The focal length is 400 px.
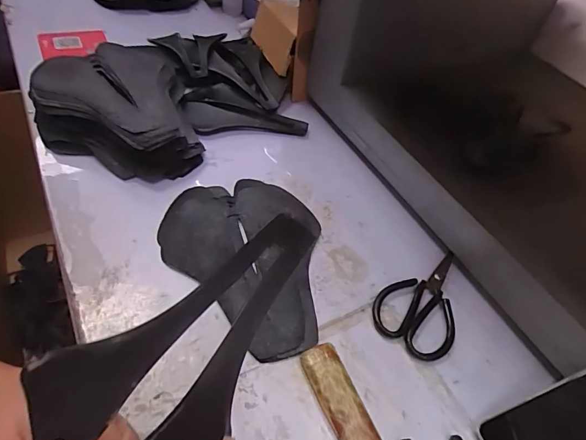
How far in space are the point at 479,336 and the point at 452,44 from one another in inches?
22.48

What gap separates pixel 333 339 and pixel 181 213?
26.1cm

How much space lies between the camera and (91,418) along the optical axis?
26.0 centimetres

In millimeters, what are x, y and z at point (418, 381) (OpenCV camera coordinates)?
(141, 181, 450)

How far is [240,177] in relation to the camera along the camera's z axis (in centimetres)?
62.1

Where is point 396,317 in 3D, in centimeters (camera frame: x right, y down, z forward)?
(12.8, 12.0, 49.8)

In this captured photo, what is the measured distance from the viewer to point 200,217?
1.796 ft

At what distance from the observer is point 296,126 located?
712 mm

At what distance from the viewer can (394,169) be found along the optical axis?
63.0cm

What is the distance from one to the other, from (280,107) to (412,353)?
474 mm

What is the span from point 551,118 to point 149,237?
0.65 meters

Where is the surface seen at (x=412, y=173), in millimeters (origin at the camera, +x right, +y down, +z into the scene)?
(181, -70, 604)

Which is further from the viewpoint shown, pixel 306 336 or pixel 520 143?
pixel 520 143

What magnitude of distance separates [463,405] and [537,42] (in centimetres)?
76.4

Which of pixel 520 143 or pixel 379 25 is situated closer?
pixel 520 143

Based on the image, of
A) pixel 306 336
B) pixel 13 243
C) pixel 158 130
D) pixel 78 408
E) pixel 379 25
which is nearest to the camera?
pixel 78 408

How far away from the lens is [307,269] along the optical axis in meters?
0.53

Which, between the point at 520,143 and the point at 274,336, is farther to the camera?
the point at 520,143

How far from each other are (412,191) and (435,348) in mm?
237

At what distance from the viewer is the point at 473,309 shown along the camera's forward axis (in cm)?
52.0

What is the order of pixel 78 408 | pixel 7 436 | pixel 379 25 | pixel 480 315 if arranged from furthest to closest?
pixel 379 25
pixel 480 315
pixel 7 436
pixel 78 408

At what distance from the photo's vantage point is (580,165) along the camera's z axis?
23.26 inches

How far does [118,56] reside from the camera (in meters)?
0.68
